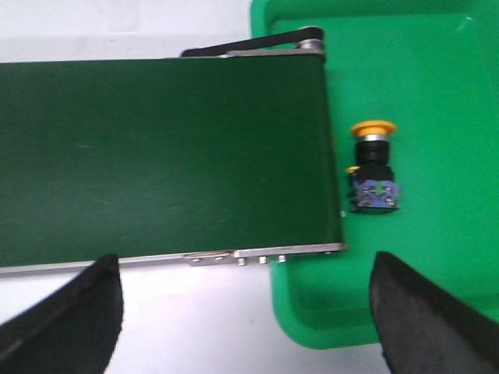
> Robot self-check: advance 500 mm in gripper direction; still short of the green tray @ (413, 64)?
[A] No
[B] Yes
[A]
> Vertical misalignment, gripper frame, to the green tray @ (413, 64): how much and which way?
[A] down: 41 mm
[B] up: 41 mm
[B]
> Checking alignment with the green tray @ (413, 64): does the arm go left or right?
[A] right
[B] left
[A]
